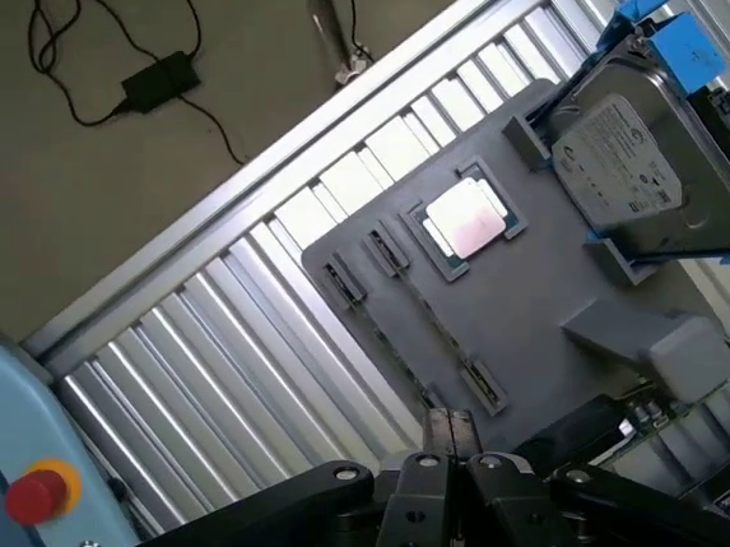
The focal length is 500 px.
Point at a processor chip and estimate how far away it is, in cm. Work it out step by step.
Position in the image: (465, 218)
Edge pixels: (434, 240), (497, 196)
Size in the image = sqrt((497 - 434)**2 + (240 - 196)**2) = 77 px
Physical size ~ 5.0 cm
Depth = focal length * physical size / size in the image = 500 * 5.0 / 77 = 32.5 cm
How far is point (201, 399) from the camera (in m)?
0.35
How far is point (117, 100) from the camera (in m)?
1.20
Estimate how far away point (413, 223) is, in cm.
32.6
